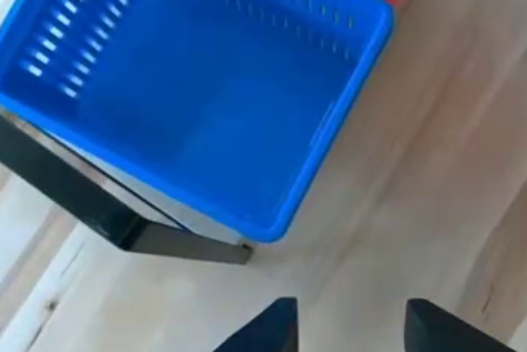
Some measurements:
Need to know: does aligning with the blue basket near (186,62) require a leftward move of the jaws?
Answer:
yes
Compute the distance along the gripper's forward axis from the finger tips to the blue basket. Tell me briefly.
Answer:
Roughly 193 mm.
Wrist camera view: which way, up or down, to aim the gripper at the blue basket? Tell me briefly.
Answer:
Up, as the camera sees it.
